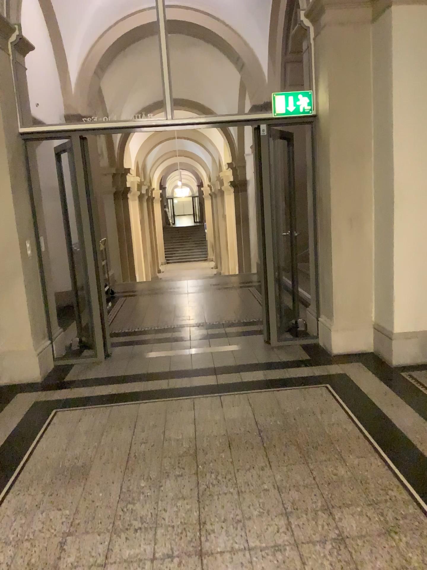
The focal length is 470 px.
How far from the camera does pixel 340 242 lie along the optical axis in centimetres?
427

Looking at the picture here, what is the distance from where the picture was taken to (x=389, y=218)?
3793mm

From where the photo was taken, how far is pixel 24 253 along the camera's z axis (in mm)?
4062

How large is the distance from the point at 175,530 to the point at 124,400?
158 cm

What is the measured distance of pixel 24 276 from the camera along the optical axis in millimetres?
4082

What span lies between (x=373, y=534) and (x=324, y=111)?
3.23 metres

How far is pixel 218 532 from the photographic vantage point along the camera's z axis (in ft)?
6.90

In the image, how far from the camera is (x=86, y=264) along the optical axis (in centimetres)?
447

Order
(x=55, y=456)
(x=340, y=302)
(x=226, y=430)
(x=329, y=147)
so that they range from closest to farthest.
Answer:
(x=55, y=456) < (x=226, y=430) < (x=329, y=147) < (x=340, y=302)

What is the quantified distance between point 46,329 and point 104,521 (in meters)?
2.85

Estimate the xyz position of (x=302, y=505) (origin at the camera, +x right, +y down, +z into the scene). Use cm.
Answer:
(42, 105, 224)

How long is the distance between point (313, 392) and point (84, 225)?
8.33ft

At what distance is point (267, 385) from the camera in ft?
12.3

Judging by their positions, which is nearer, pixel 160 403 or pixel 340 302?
pixel 160 403

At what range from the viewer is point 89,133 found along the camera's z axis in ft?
14.1

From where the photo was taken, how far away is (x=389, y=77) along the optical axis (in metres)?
3.67

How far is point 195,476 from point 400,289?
2.26 m

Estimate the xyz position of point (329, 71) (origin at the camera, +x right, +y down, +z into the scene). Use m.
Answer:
(0.96, -1.77, 3.95)

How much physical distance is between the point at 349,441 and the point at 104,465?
1.43 m

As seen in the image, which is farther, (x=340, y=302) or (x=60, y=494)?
(x=340, y=302)

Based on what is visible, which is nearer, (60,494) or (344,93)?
(60,494)

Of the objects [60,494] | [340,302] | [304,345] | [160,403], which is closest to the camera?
[60,494]

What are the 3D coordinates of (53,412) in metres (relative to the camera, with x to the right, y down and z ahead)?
(-1.19, 0.95, 3.49)
